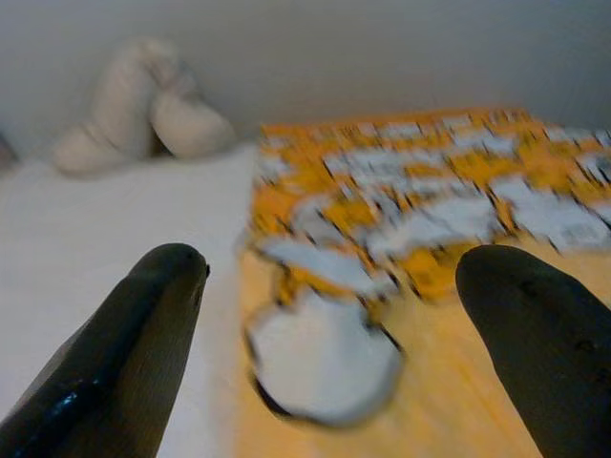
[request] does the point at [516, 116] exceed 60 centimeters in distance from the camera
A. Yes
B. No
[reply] A
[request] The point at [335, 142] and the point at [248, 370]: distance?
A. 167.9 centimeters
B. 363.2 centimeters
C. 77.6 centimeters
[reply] C
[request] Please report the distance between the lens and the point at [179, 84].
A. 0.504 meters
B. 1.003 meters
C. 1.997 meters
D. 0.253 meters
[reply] B
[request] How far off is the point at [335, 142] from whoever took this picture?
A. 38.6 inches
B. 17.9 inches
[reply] A
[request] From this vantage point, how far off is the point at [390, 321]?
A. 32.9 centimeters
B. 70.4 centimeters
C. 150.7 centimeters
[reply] A
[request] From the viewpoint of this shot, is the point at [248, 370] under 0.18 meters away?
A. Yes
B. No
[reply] B
